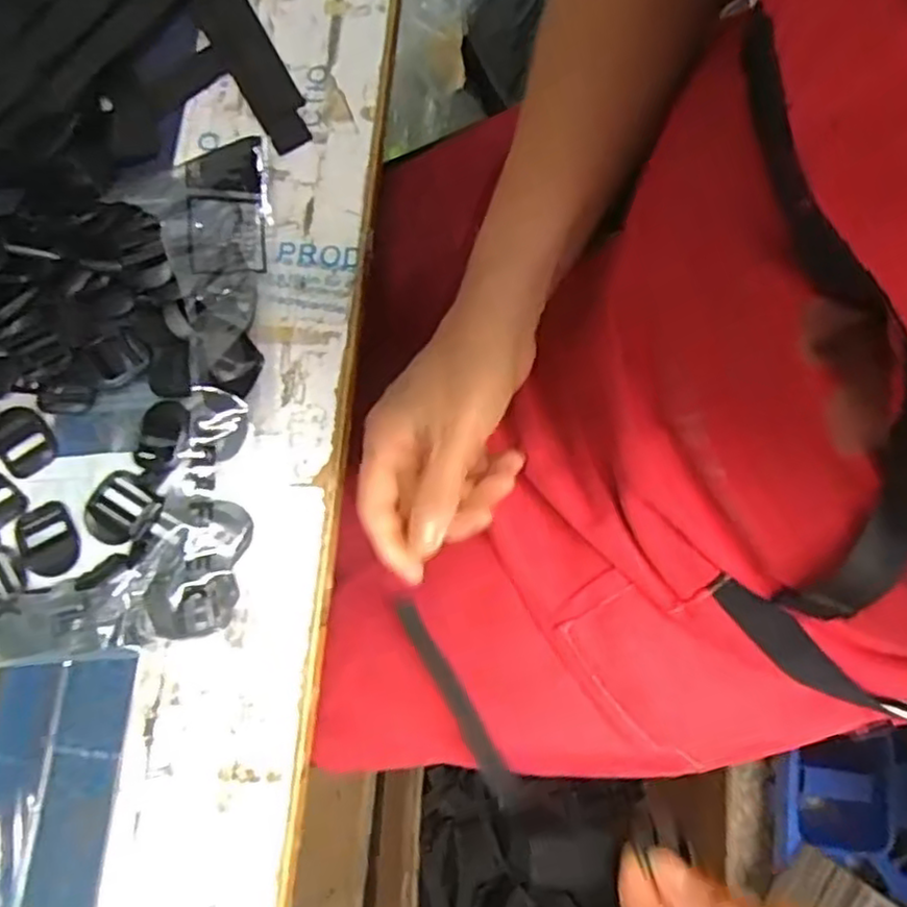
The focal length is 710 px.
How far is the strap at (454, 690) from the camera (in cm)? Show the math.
Opposite edges: (393, 598), (519, 809)
True size ≈ 14.8 cm
Apparent size = √((519 − 393)² + (809 − 598)²) = 246 px
Distance = focal length × true size / apparent size = 710 × 14.8 / 246 = 42.7 cm
